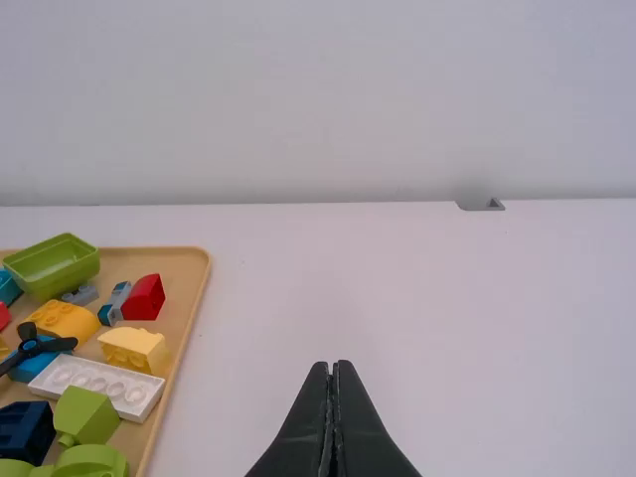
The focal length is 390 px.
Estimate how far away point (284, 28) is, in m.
0.470
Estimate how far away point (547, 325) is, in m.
0.361
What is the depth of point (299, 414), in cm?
6.7
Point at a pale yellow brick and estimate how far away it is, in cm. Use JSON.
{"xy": [137, 350], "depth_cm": 29.4}
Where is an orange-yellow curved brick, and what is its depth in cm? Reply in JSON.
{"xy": [66, 320], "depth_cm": 33.4}
